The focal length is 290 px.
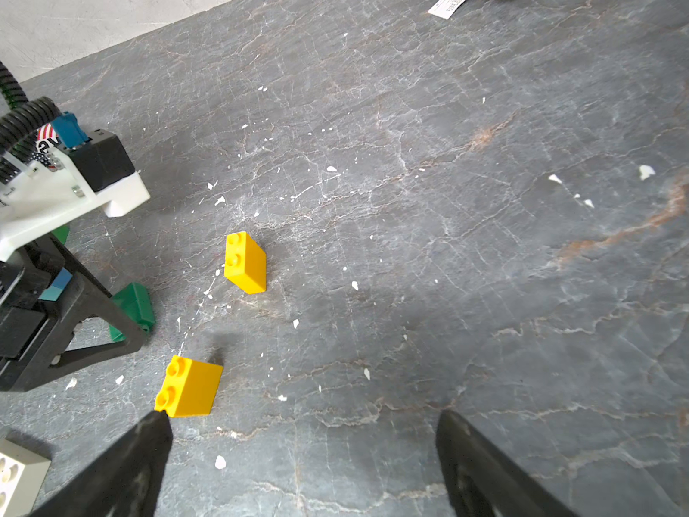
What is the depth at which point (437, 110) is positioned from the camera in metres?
0.266

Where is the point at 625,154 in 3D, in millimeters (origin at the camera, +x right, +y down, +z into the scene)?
(187, -66, 223)

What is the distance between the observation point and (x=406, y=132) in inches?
10.35

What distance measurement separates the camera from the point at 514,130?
245 millimetres

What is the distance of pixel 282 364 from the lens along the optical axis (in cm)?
20.0

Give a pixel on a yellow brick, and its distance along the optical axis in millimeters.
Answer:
(191,387), 173 millimeters

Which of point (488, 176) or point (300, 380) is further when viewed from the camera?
point (488, 176)

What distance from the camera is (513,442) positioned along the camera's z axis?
0.550ft

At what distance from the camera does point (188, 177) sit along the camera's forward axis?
0.290 metres

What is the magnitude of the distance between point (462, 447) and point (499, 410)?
4.36 inches

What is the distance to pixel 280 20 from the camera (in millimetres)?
373

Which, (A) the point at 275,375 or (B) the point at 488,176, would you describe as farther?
(B) the point at 488,176

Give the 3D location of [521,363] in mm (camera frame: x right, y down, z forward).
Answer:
(100, 57, 182)

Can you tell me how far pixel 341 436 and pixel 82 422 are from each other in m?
0.210

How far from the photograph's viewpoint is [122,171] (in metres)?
0.164

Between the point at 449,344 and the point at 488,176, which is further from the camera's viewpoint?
the point at 488,176

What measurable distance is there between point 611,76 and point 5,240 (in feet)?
1.361

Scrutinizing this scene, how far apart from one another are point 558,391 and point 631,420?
0.098 feet
